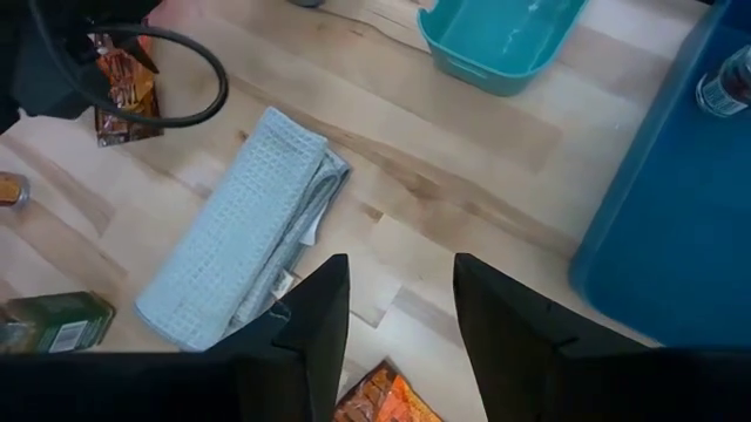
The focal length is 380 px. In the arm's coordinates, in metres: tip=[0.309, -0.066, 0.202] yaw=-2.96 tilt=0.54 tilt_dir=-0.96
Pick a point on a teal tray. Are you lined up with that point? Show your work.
Teal tray: pixel (494, 39)
Where the gripper would land: (449, 264)
Offset right in the image ≈ 0.042 m
Offset up in the image ≈ 0.192 m
Image right, in the arm's axes = (cos(yaw), sin(yaw)) = (cos(-2.96), sin(-2.96)) = (-0.984, -0.181)
Image up, in the arm's axes = (-sin(yaw), cos(yaw)) = (0.181, -0.984)
Move = offset right × image right + offset up × image up = 0.042 × (-0.984, -0.181) + 0.192 × (0.181, -0.984) = (-0.007, -0.197) m
Target = tip + move = (0.309, -0.066) + (-0.007, -0.197) = (0.302, -0.263) m
Distance to move = √((-0.007)² + (-0.197)²) = 0.197 m
Lined up (within 0.02 m)? 0.197 ≥ 0.02, so no
